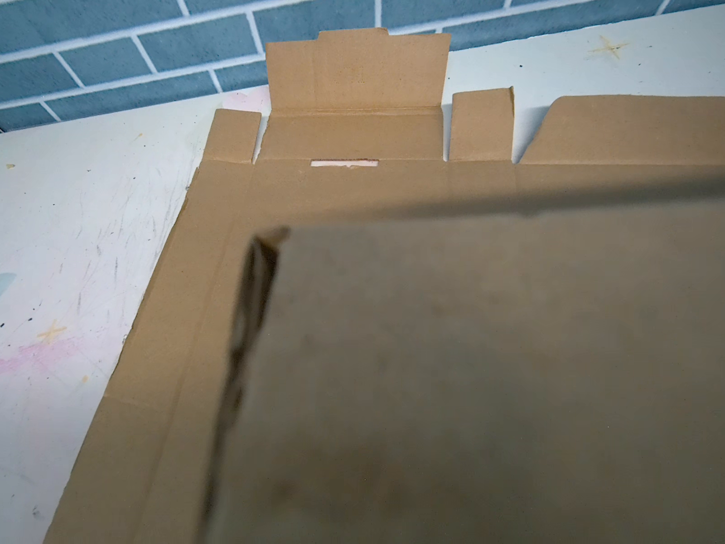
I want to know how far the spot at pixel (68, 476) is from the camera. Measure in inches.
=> Roughly 6.2 inches.
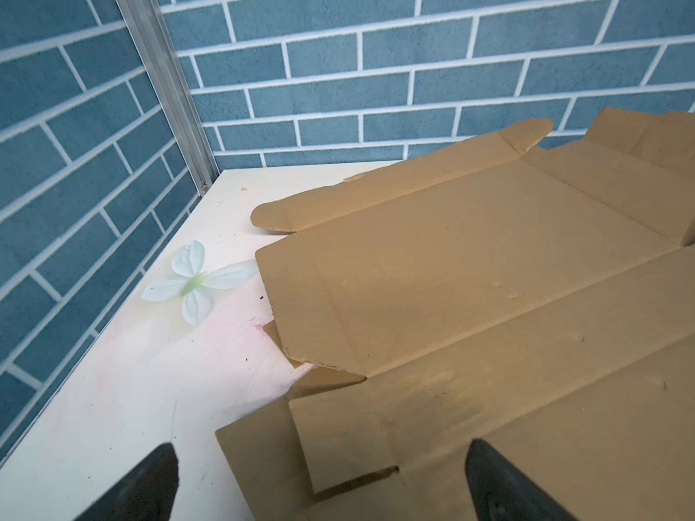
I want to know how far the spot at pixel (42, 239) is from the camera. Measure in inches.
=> Roughly 9.4 inches.
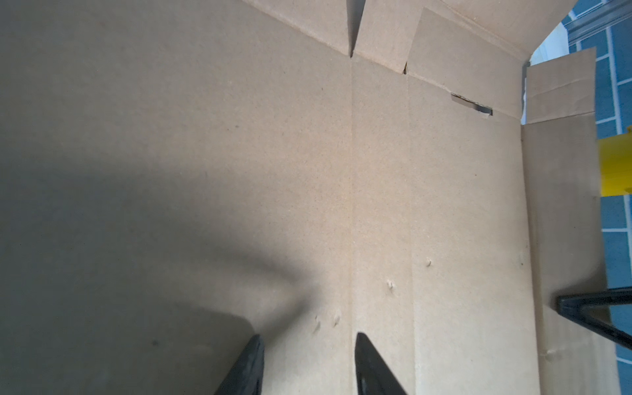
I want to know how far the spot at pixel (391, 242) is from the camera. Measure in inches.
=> Roughly 5.6 inches.
